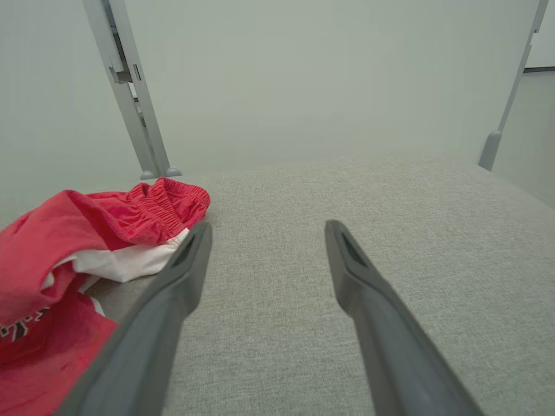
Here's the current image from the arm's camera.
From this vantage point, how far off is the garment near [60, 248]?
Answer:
Estimated at 0.154 meters.
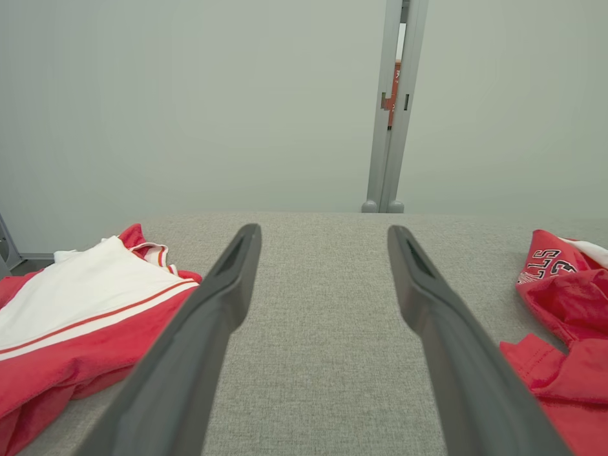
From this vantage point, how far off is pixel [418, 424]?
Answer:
Estimated at 0.199 meters.
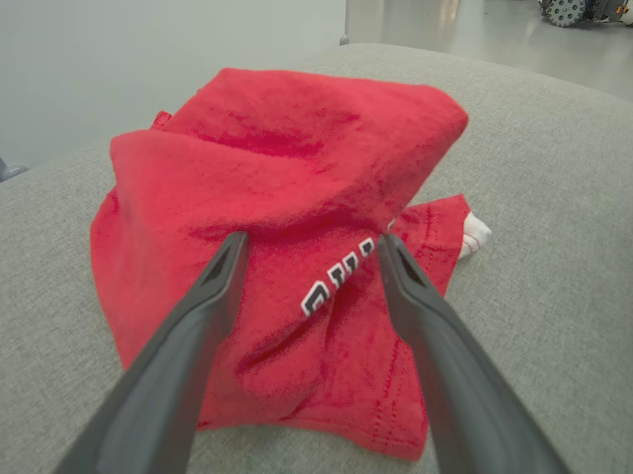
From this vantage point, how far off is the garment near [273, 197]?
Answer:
Estimated at 0.104 meters.
